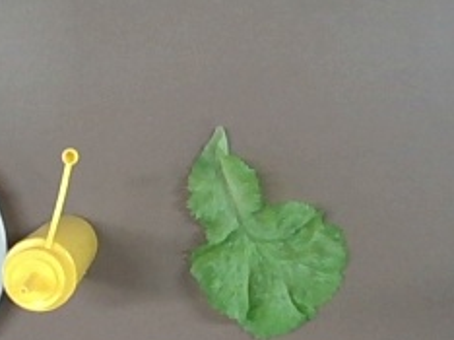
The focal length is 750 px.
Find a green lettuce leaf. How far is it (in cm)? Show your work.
Pixel: (268, 265)
Opposite edges: (189, 194), (321, 305)
Apparent size = sqrt((321 - 189)^2 + (305 - 194)^2) = 172 px
Real size: about 14.1 cm
Depth = focal length * real size / apparent size = 750 * 14.1 / 172 = 61.5 cm
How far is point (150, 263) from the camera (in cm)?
61.5
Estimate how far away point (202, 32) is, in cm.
58.6
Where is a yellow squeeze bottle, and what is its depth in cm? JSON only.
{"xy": [43, 269], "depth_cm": 46.0}
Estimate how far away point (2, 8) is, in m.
0.586
